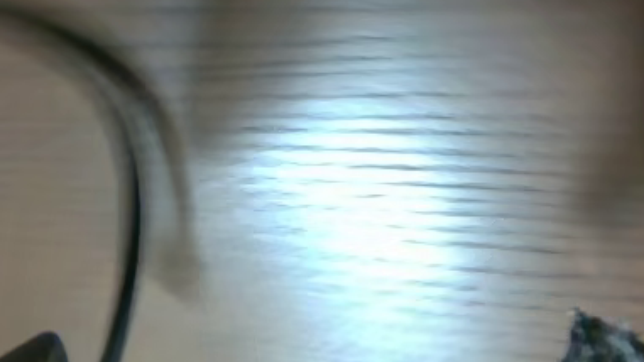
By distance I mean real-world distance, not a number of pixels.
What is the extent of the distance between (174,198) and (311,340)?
51 millimetres

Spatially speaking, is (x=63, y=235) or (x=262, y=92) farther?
(x=63, y=235)

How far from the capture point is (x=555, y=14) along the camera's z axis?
8.6 cm

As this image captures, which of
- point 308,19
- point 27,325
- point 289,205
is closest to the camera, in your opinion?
point 308,19

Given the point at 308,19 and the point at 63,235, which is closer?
the point at 308,19

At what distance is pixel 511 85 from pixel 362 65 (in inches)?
0.99

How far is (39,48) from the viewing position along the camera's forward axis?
104 mm

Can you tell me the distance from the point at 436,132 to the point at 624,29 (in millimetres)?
33

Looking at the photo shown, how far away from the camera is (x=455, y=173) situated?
4.11 inches

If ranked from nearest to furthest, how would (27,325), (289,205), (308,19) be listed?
(308,19) < (289,205) < (27,325)

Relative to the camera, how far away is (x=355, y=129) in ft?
0.34

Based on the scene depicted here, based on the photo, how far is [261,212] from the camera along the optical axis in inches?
4.65

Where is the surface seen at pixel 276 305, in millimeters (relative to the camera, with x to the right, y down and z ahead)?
(-11, 30, 133)

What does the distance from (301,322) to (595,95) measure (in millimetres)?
83

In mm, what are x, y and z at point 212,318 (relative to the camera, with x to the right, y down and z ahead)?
(-29, 36, 141)

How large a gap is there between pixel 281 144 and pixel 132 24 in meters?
0.04

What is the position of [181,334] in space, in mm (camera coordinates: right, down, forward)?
(-38, 41, 147)

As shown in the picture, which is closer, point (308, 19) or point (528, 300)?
point (308, 19)

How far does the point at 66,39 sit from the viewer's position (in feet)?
0.34

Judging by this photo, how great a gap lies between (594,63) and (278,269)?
3.01 inches

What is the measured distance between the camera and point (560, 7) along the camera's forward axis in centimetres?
8.5

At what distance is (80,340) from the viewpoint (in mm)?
157

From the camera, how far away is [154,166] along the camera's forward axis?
0.12 m
